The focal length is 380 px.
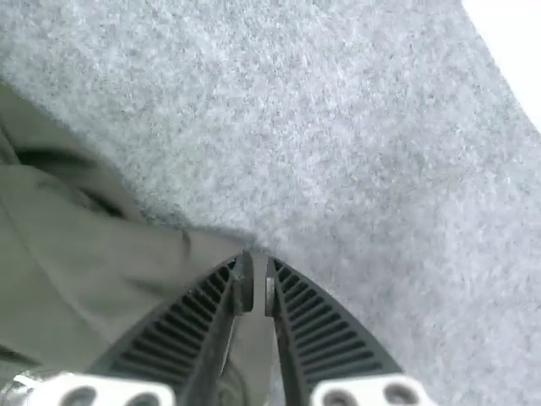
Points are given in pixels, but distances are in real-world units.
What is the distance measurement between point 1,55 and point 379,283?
24.2cm

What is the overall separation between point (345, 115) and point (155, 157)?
0.115m

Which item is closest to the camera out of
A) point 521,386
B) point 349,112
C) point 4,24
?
point 4,24

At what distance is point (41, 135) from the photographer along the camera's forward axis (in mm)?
175

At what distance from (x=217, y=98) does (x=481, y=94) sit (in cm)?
18.2

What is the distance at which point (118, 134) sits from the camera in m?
0.198

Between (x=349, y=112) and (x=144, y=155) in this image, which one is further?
(x=349, y=112)

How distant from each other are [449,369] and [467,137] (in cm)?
16.1

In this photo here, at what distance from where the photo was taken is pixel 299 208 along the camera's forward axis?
0.753 ft

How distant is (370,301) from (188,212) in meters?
0.129

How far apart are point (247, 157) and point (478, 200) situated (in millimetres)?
167

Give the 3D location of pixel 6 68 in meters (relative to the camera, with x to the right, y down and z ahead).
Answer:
(-0.130, -0.065, 0.182)

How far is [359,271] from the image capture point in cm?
24.4

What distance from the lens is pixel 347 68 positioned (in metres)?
0.234

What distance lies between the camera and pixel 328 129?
23.2 cm

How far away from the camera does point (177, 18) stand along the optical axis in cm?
20.3

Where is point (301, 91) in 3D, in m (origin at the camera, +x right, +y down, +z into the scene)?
(0.014, -0.066, 0.226)

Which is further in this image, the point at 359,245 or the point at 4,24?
the point at 359,245

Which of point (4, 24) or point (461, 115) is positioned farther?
point (461, 115)

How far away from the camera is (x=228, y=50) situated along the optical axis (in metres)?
0.212

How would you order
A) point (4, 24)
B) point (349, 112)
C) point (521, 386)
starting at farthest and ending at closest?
point (521, 386) → point (349, 112) → point (4, 24)

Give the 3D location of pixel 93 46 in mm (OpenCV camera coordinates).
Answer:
(-93, -79, 193)

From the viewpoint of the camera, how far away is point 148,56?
0.200 metres
